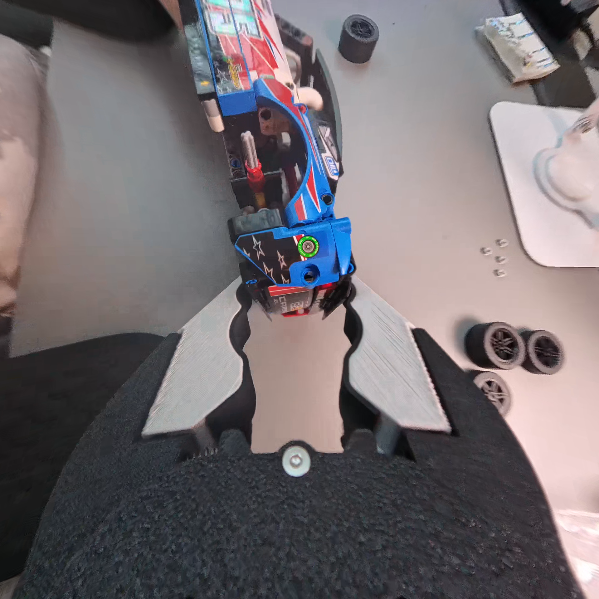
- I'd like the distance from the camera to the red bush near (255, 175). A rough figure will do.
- 0.12 meters
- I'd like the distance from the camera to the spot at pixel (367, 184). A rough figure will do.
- 0.27 meters
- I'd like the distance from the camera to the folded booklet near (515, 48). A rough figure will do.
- 0.33 meters
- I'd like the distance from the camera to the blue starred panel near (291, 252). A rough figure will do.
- 0.10 meters
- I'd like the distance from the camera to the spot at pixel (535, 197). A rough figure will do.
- 0.30 meters
